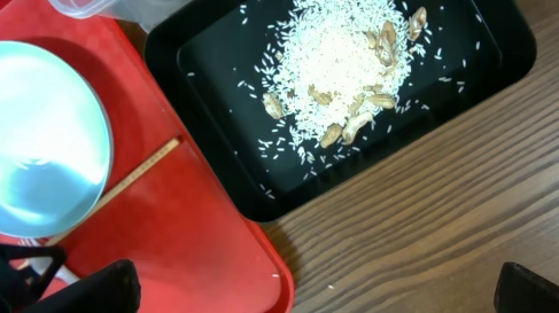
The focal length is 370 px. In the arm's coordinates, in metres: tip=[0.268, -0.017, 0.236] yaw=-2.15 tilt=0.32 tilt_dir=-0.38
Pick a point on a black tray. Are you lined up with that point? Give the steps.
Black tray: pixel (201, 44)
Spot straight below the gripper: (335, 149)
Offset right in the picture ≈ -0.123 m
Offset up in the picture ≈ 0.094 m
Picture right, in the arm's axes = (cos(yaw), sin(yaw)) = (cos(-2.15), sin(-2.15)) = (-0.547, -0.837)
Picture up, in the arm's axes = (-sin(yaw), cos(yaw)) = (0.837, -0.547)
Move = offset right * picture right + offset up * picture up = -0.123 * (-0.547, -0.837) + 0.094 * (0.837, -0.547) = (0.146, 0.052) m
New position = tip + move = (0.268, -0.017) + (0.146, 0.052) = (0.414, 0.035) m
Length of the move = sqrt(0.146^2 + 0.052^2) = 0.155 m
Lined up (within 0.02 m)? 0.155 >= 0.02, so no
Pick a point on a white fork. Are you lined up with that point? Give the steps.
White fork: pixel (38, 263)
Spot straight below the gripper: (335, 149)
Offset right in the picture ≈ -0.288 m
Offset up in the picture ≈ -0.114 m
Picture right, in the arm's axes = (cos(yaw), sin(yaw)) = (cos(-2.15), sin(-2.15)) = (-0.547, -0.837)
Picture up, in the arm's axes = (-sin(yaw), cos(yaw)) = (0.837, -0.547)
Move = offset right * picture right + offset up * picture up = -0.288 * (-0.547, -0.837) + (-0.114) * (0.837, -0.547) = (0.062, 0.303) m
New position = tip + move = (0.268, -0.017) + (0.062, 0.303) = (0.330, 0.286) m
Length of the move = sqrt(0.062^2 + 0.303^2) = 0.309 m
Lined up (within 0.02 m)? 0.309 >= 0.02, so no
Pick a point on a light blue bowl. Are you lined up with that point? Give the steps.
Light blue bowl: pixel (33, 145)
Spot straight below the gripper: (335, 149)
Offset right in the picture ≈ -0.293 m
Offset up in the picture ≈ 0.000 m
Picture right, in the arm's axes = (cos(yaw), sin(yaw)) = (cos(-2.15), sin(-2.15)) = (-0.547, -0.837)
Picture up, in the arm's axes = (-sin(yaw), cos(yaw)) = (0.837, -0.547)
Move = offset right * picture right + offset up * picture up = -0.293 * (-0.547, -0.837) + 0.000 * (0.837, -0.547) = (0.160, 0.245) m
New position = tip + move = (0.268, -0.017) + (0.160, 0.245) = (0.428, 0.228) m
Length of the move = sqrt(0.160^2 + 0.245^2) = 0.293 m
Lined up (within 0.02 m)? 0.293 >= 0.02, so no
